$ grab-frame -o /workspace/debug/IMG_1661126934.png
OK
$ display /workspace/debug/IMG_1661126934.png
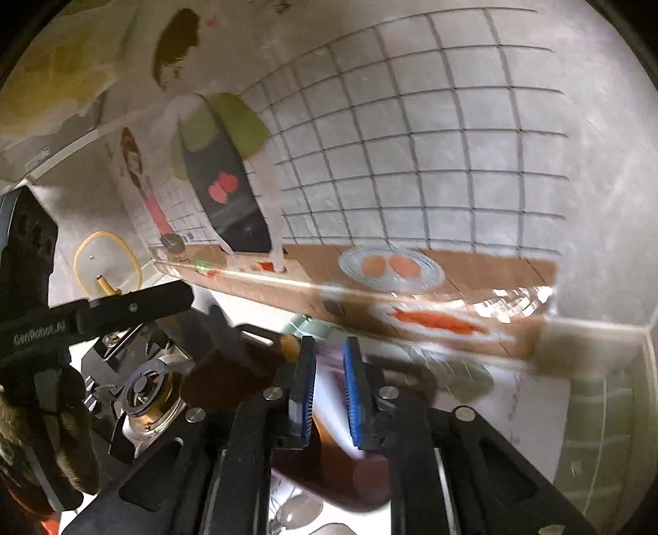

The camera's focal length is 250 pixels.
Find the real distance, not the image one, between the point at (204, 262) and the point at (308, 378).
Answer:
52.9 centimetres
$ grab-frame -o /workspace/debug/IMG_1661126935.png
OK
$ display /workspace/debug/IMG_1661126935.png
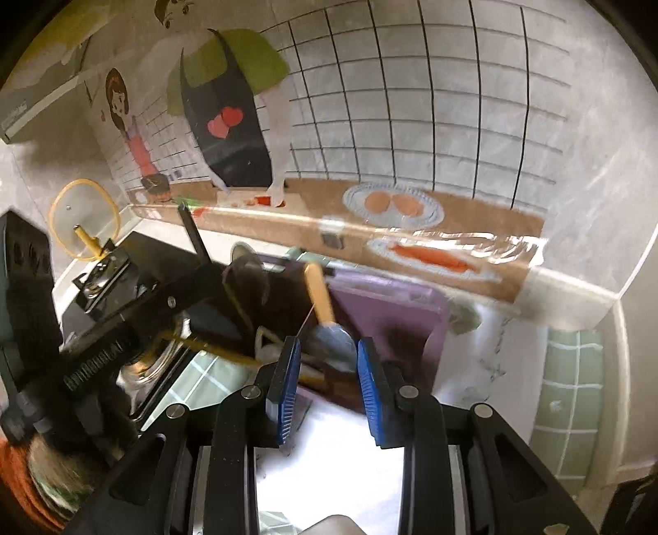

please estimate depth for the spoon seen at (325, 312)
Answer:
18.5 centimetres
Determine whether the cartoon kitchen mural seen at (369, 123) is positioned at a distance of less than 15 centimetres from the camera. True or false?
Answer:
False
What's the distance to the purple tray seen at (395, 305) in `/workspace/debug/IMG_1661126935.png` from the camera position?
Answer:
16.8 centimetres
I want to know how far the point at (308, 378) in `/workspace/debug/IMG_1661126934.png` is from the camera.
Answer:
8.8 centimetres
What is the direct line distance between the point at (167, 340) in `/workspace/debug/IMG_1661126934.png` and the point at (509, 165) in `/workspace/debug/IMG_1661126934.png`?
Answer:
56.3 centimetres
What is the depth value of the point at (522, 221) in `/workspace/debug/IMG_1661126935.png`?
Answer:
18.6 centimetres
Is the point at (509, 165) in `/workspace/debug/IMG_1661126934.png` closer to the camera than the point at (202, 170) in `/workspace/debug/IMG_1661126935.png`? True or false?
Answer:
True
